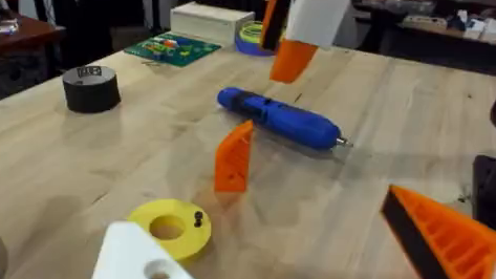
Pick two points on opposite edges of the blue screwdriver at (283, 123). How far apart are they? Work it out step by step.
Actual size ≈ 4.3 cm
Edge pixels: (279, 135), (290, 106)
Size in the image = √((290 - 279)² + (135 - 106)²) = 31 px
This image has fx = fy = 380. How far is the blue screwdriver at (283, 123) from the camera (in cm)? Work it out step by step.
Distance = focal length × actual size / size in the image = 380 × 4.3 / 31 = 52.7 cm
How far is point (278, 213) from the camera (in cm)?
43.1
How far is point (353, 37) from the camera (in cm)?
164.8
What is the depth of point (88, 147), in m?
0.532
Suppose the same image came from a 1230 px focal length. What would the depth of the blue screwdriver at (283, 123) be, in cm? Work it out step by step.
Distance = focal length × actual size / size in the image = 1230 × 4.3 / 31 = 170.6 cm
